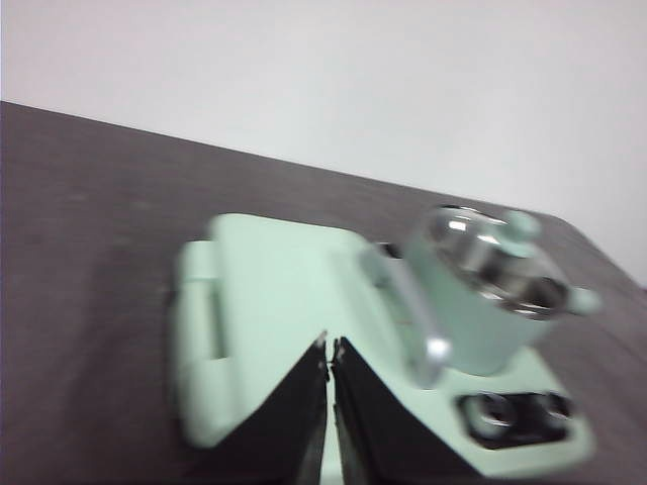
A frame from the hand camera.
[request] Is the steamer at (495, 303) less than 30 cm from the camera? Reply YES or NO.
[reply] NO
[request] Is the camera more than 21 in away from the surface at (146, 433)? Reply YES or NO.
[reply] NO
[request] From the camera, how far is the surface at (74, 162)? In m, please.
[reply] 0.545
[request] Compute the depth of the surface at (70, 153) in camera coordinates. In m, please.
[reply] 0.557
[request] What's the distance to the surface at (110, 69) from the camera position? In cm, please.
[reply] 60.7
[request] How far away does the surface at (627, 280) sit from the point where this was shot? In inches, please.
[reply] 36.6
